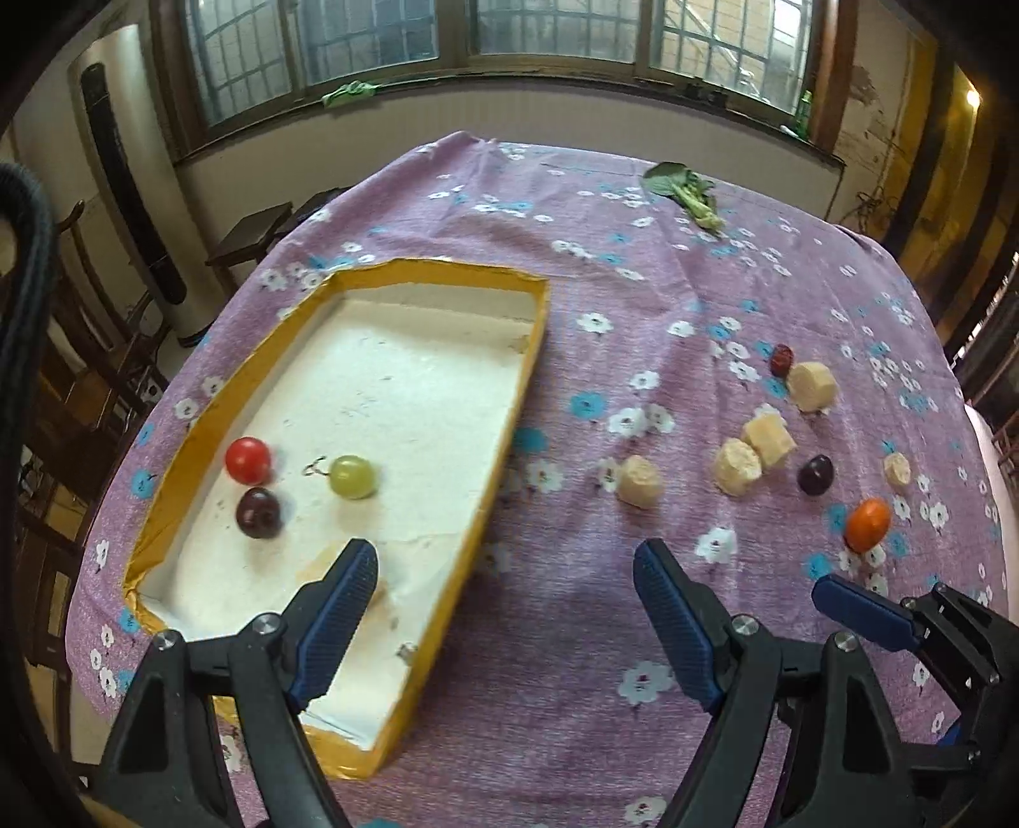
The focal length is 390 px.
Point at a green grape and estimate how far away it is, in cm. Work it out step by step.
Pixel: (352, 476)
Edge pixels: (352, 455), (352, 500)
Size in the image = 500 - 455 = 45 px
True size ≈ 2.4 cm
Distance from the camera = focal length · true size / size in the image = 390 · 2.4 / 45 = 20.8 cm
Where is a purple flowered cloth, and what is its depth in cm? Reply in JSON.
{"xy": [637, 287], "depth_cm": 29.9}
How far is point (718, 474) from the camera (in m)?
0.207
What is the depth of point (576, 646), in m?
0.163
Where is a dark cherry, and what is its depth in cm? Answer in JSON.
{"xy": [258, 511], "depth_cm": 18.0}
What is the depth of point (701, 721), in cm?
13.6
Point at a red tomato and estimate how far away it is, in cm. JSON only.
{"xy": [247, 460], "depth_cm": 19.5}
